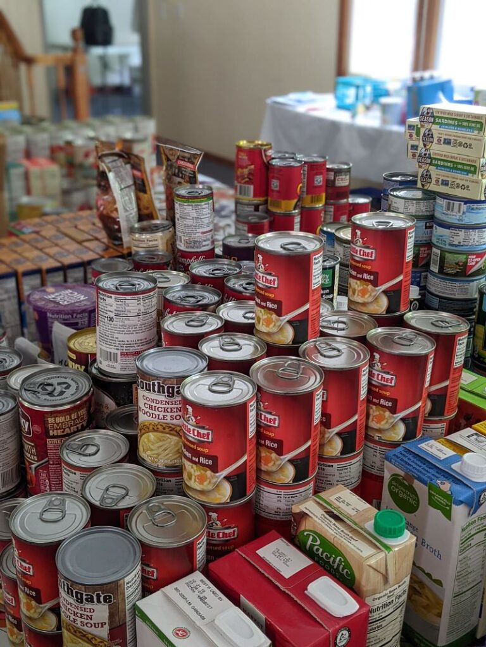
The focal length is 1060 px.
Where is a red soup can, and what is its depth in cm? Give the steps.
Pixel: (42, 551)
Endpoints: (33, 623), (53, 491)
Span in pixels = √((53 − 33)² + (623 − 491)²) = 134 px
Real span ≈ 10.8 cm
Distance = focal length × real span / span in pixels = 1060 × 10.8 / 134 = 85.4 cm
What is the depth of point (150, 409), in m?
0.913
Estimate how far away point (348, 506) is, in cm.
89.0
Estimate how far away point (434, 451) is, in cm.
91.5
